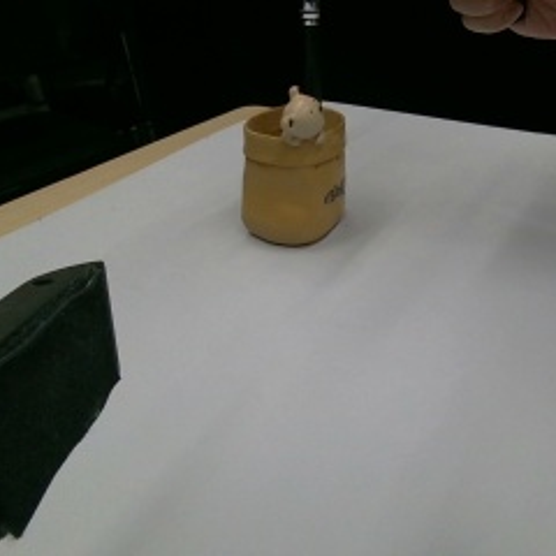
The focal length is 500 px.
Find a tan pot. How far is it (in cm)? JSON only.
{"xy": [293, 174], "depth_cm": 33.3}
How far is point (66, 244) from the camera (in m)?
0.37
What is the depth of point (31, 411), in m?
0.07
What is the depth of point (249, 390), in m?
0.25
